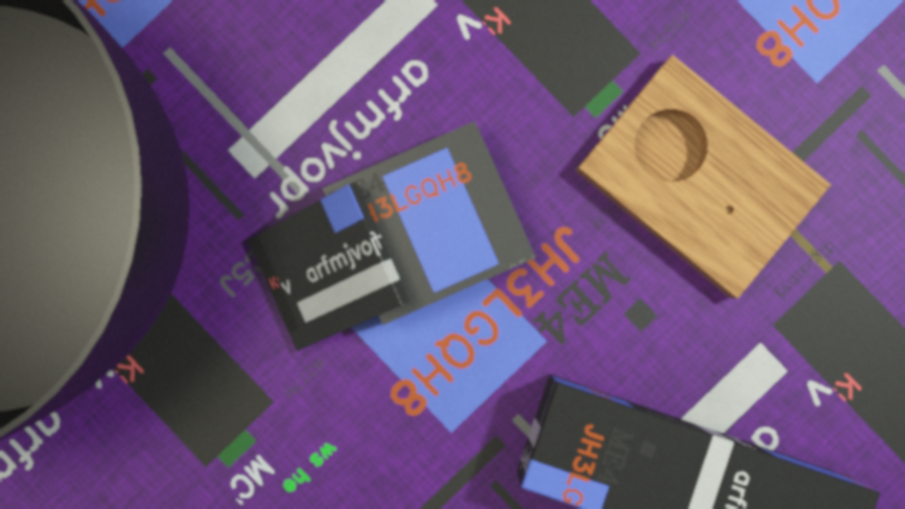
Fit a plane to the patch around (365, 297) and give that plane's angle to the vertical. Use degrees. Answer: 54°
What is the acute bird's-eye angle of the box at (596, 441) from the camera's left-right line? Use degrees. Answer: 19°
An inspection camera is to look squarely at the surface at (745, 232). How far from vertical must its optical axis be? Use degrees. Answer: 0°
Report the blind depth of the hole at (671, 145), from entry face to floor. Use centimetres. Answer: 1.5 cm
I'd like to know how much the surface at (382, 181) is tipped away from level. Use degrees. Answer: 0°
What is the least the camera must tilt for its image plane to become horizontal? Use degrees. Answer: 1°
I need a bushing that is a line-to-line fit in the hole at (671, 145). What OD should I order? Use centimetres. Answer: 3.7 cm
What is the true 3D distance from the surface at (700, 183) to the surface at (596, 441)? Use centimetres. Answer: 13.9 cm
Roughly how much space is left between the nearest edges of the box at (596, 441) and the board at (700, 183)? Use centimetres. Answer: 6.6 cm
